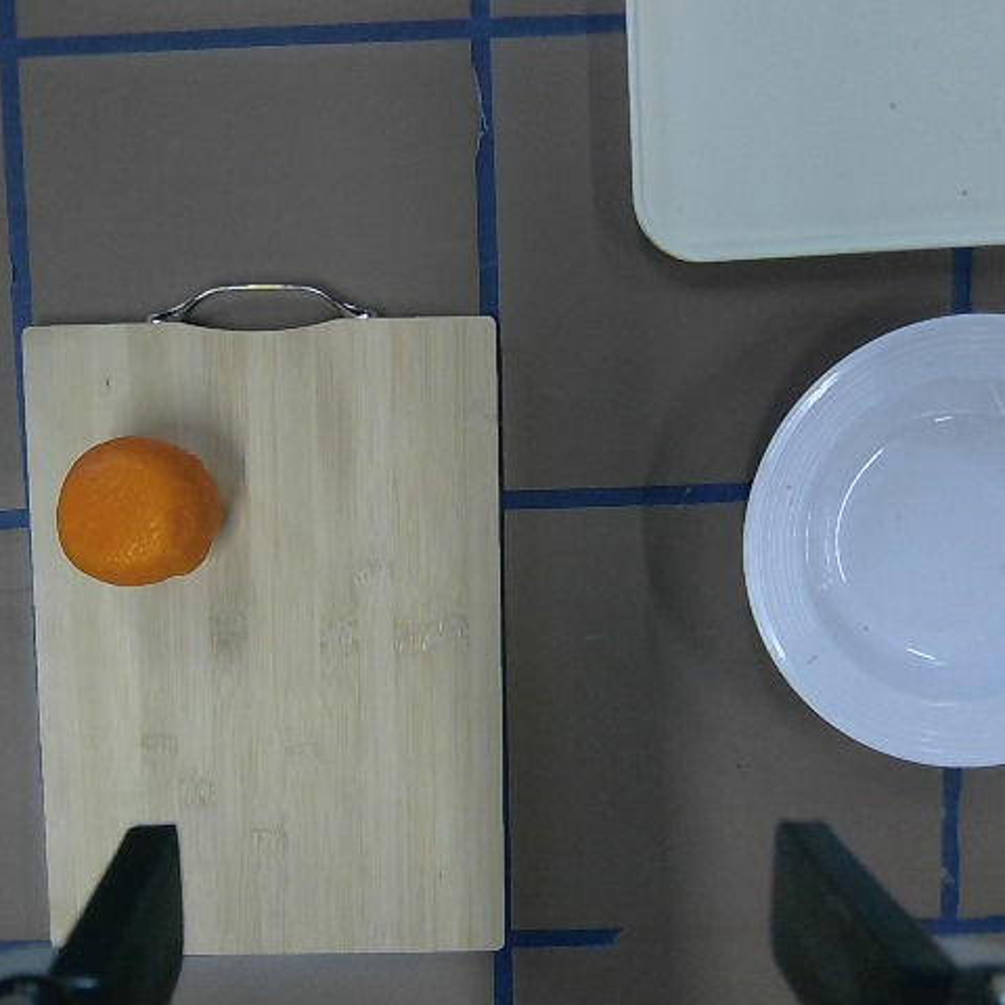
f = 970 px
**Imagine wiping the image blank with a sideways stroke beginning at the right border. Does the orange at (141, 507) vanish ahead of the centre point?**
No.

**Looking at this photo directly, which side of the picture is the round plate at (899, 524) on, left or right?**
Right.

